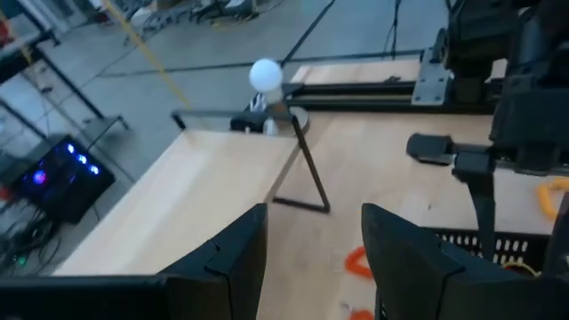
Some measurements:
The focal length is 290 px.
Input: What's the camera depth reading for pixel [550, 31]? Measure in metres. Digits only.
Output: 0.20
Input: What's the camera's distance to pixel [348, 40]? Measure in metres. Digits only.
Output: 2.54
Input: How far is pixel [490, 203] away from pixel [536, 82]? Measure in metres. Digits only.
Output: 0.09
